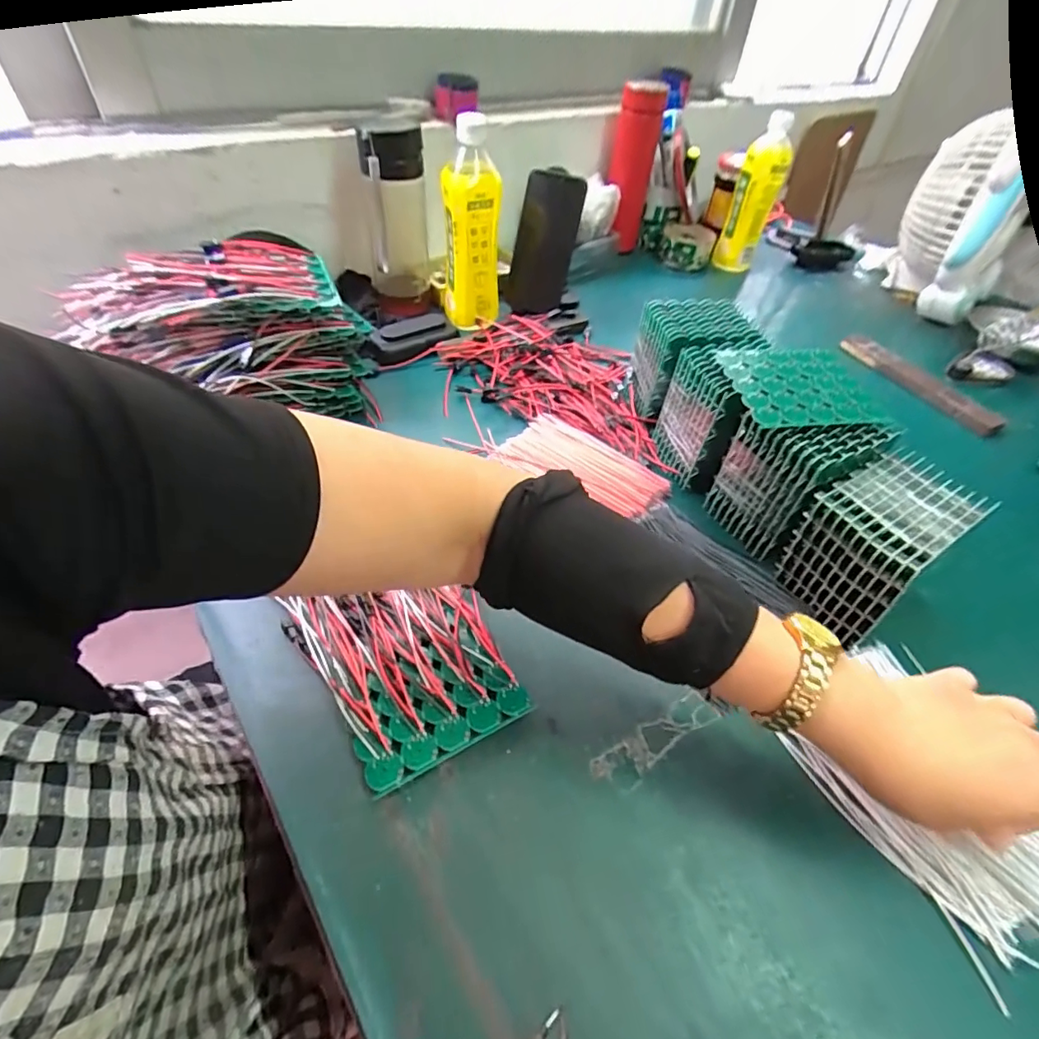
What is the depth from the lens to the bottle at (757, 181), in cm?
77.5
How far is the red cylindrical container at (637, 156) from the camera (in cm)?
75.2
